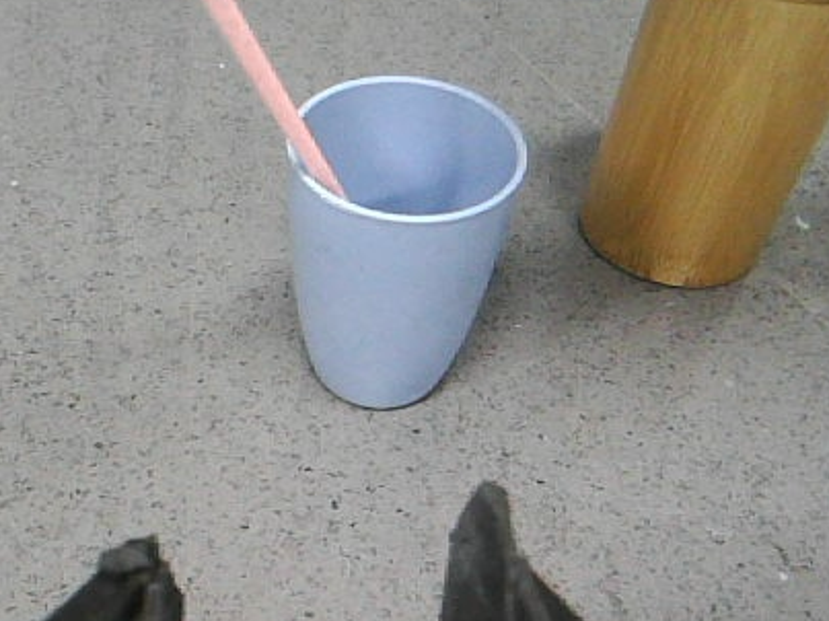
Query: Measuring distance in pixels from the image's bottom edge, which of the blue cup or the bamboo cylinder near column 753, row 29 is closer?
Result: the blue cup
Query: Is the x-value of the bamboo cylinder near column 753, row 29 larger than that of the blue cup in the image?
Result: yes
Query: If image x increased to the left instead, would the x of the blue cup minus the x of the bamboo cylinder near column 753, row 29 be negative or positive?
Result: positive
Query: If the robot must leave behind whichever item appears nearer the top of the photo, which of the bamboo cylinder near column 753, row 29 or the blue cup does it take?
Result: the blue cup
